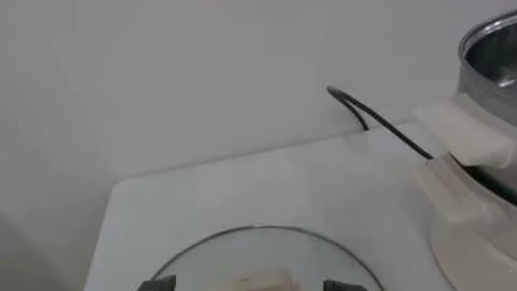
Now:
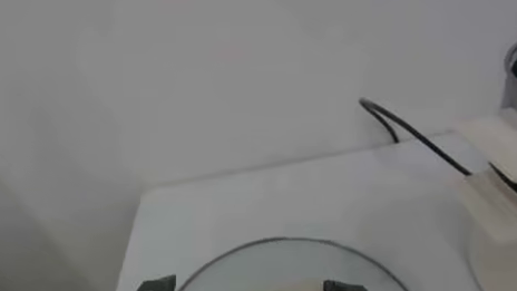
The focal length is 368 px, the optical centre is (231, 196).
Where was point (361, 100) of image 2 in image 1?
[329, 89]
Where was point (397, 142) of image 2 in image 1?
[366, 129]
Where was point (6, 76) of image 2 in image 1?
out of view
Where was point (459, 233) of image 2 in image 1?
[422, 217]
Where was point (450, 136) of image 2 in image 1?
[415, 123]
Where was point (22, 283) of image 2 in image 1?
out of view
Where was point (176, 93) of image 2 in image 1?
[143, 82]
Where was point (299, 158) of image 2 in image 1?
[269, 147]
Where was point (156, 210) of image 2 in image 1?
[126, 202]
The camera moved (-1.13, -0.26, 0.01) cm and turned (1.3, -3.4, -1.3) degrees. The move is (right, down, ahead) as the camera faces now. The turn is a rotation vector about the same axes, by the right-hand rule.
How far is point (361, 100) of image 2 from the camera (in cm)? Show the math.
In image 1: (329, 89)
Lens distortion: small
Corrected for the turn = (329, 89) rotated by (-1.3, 3.4, 1.3) degrees = (354, 99)
Shift in x = 354 - 361 = -7 px, too small to triangulate
Depth by eye ≈ 55.4 cm
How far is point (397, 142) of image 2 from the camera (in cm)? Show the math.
In image 1: (366, 129)
Lens distortion: small
Corrected for the turn = (366, 129) rotated by (-1.3, 3.4, 1.3) degrees = (392, 139)
Shift in x = 392 - 397 = -5 px, too small to triangulate
Depth by eye ≈ 61.0 cm
